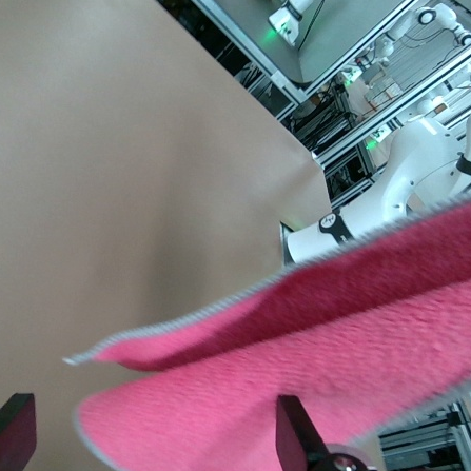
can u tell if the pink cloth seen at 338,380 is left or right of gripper right
